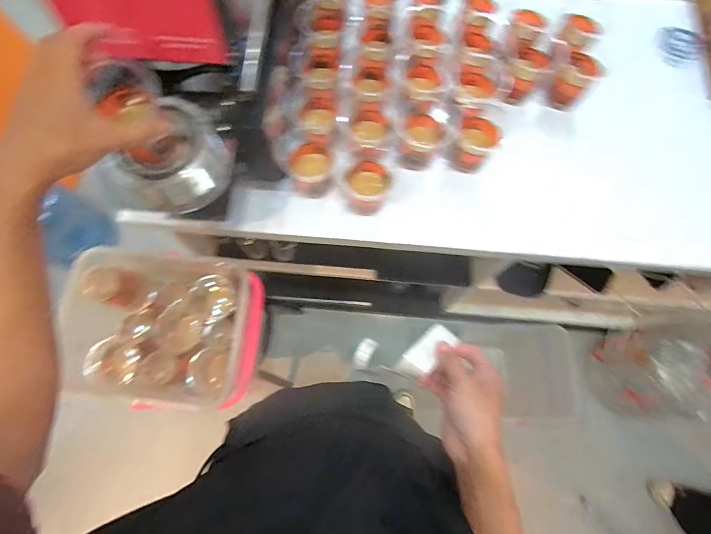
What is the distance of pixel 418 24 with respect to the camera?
0.73m

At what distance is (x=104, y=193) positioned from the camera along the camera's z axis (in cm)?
142.6

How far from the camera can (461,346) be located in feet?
1.64

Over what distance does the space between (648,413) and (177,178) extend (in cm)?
144.6

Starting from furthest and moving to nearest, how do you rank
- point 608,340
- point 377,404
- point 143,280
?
1. point 608,340
2. point 143,280
3. point 377,404

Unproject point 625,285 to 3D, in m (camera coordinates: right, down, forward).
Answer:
(0.748, 0.052, 1.078)

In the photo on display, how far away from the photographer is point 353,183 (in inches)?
25.72

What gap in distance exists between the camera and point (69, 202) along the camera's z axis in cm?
135.3

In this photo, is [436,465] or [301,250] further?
[301,250]

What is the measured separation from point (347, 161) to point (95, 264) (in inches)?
19.13

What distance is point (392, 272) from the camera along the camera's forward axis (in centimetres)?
123.3

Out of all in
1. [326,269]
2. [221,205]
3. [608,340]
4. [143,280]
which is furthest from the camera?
[608,340]

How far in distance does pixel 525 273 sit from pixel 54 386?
3.331 ft

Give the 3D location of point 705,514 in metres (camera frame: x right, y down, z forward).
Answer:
(1.200, 0.847, 1.333)

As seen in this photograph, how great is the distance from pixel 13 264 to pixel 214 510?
0.890ft

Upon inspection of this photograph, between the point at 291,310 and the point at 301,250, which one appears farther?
the point at 291,310

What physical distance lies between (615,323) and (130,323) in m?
1.36

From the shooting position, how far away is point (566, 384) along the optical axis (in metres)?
1.17

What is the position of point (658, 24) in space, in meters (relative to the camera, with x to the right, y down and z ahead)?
(0.613, -0.491, 0.785)

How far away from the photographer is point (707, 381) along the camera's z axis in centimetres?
104.7

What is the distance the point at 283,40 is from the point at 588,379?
4.573ft

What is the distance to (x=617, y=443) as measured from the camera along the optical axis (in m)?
1.31

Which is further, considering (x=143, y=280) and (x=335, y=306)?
(x=335, y=306)
